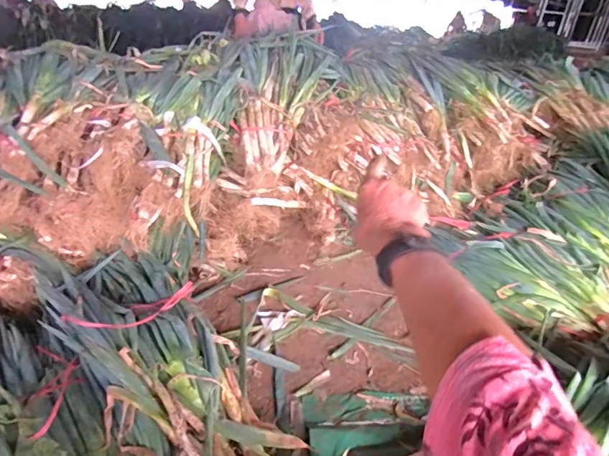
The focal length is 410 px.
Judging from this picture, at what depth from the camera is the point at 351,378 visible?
45.50 inches

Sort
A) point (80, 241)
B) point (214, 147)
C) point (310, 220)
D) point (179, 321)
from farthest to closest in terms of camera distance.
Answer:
point (310, 220), point (214, 147), point (80, 241), point (179, 321)

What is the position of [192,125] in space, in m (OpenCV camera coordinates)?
(-0.389, -0.357, 1.414)

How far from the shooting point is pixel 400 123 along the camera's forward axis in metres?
1.793

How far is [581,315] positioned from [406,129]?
966mm

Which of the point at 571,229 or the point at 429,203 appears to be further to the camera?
the point at 429,203

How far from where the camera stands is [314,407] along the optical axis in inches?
41.58

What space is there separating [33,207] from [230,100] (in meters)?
0.747

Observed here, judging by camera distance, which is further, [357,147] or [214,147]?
[357,147]

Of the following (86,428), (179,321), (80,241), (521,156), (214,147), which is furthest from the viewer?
(521,156)

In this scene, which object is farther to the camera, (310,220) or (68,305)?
(310,220)

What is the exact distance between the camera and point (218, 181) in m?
1.485

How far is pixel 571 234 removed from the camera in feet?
4.795

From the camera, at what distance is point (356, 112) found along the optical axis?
5.861 ft

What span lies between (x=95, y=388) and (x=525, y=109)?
216.4 cm

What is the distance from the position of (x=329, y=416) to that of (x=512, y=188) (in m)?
1.320

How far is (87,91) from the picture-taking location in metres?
1.428

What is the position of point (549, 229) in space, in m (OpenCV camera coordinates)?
(0.906, 0.004, 1.504)

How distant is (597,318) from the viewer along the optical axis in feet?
4.126

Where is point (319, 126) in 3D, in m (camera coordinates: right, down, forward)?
(0.061, -0.402, 1.606)

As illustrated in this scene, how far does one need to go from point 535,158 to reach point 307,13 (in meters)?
1.511

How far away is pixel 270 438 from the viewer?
862 mm

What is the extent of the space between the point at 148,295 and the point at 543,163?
5.951ft
